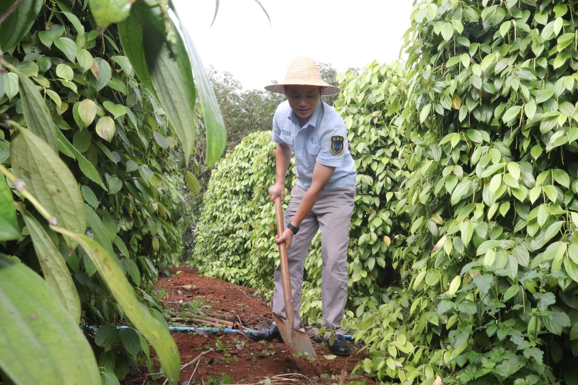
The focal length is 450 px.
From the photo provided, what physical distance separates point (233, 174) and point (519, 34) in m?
5.11

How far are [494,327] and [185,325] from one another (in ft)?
6.69

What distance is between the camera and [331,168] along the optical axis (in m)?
2.70

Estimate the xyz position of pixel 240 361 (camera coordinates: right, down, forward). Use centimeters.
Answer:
(-26, 91, 244)

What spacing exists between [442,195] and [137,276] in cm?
142

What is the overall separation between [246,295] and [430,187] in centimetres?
315

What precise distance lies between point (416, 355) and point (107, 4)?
2.24 m

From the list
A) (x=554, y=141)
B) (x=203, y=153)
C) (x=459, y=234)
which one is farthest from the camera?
(x=203, y=153)

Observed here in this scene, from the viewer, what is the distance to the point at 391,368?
88.2 inches

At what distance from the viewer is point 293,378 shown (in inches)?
84.5

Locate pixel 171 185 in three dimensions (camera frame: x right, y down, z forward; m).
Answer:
(-0.94, -0.06, 3.64)

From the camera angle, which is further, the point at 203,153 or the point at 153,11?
the point at 203,153

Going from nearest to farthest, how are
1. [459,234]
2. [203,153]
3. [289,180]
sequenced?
1. [459,234]
2. [289,180]
3. [203,153]

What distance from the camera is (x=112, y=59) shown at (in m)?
1.48

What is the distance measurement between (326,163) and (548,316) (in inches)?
55.5

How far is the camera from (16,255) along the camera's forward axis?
1.22 metres

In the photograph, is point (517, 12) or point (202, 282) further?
point (202, 282)

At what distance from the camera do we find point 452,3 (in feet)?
6.72

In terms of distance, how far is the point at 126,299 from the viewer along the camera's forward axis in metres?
0.28

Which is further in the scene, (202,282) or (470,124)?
(202,282)

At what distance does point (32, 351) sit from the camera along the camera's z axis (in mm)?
224

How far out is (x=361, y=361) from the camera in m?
2.58

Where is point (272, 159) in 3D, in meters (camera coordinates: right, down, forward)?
(-0.17, -0.35, 4.84)
